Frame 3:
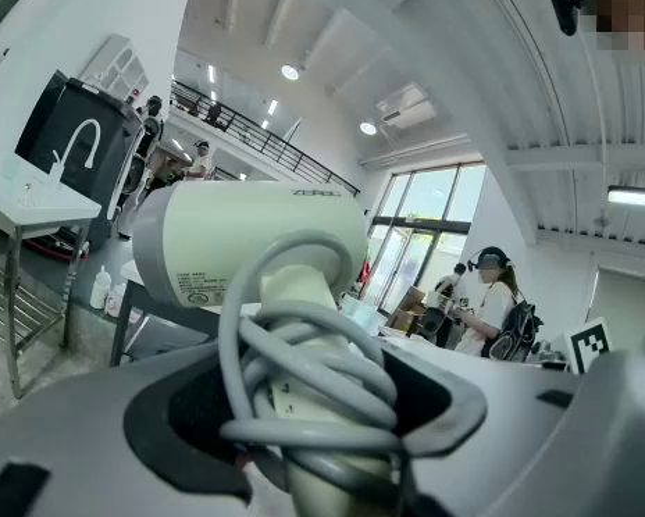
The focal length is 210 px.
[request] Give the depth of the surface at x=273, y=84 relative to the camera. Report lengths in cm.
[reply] 548 centimeters.
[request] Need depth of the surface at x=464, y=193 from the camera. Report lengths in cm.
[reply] 438 centimeters.
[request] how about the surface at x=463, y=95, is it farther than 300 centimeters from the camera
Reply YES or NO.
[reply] NO.
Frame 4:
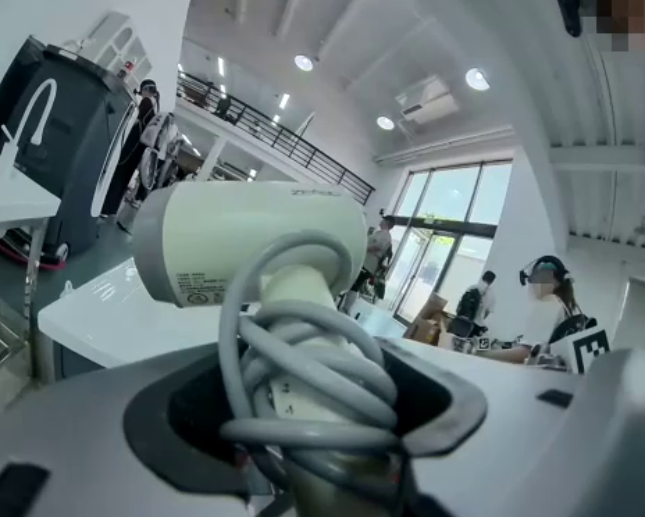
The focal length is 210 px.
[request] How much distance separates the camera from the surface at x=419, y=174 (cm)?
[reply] 597 centimeters.
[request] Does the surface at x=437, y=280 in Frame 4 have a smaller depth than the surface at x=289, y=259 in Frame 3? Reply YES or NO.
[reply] NO.
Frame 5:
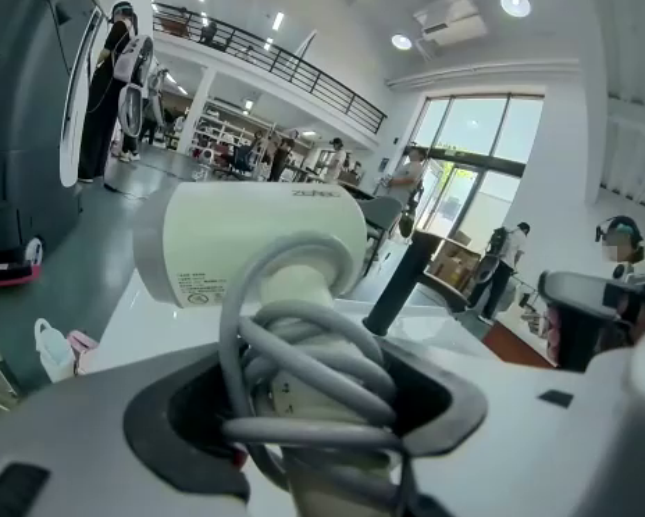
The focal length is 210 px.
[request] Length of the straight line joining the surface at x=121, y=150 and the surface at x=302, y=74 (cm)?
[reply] 487 centimeters.
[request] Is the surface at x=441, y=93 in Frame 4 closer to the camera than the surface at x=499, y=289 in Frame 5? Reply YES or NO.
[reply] NO.
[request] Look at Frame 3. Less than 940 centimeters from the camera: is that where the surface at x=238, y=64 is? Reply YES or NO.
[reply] YES.
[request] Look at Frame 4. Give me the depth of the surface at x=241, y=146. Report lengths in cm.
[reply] 517 centimeters.
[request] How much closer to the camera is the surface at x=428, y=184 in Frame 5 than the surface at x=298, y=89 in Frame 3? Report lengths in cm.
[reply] 95 centimeters.
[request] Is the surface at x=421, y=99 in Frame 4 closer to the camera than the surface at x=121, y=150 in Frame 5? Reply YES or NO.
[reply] NO.
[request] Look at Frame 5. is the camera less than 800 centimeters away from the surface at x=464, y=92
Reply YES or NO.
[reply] YES.
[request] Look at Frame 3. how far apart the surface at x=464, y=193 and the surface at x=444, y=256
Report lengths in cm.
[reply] 162 centimeters.
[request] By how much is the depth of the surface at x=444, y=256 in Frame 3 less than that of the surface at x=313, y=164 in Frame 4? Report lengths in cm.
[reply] 181 centimeters.
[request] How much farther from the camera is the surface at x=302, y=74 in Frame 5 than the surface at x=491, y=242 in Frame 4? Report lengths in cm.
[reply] 74 centimeters.
